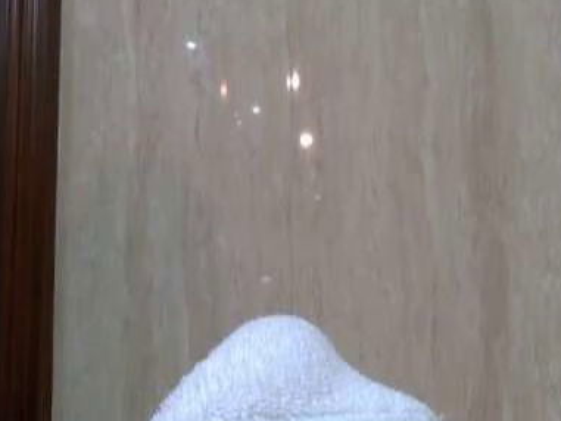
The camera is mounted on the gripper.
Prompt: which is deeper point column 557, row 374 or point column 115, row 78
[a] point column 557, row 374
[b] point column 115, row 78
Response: [b]

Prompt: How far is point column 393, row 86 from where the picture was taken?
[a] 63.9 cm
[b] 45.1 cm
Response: [b]

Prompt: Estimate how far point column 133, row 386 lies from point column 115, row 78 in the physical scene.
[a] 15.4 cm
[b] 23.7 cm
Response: [b]

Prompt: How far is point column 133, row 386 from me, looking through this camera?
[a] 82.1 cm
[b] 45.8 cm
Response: [b]

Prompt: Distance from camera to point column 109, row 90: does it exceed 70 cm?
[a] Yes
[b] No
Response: [b]

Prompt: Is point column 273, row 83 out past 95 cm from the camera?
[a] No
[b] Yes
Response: [a]

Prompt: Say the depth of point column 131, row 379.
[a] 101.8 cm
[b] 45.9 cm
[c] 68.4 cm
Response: [b]

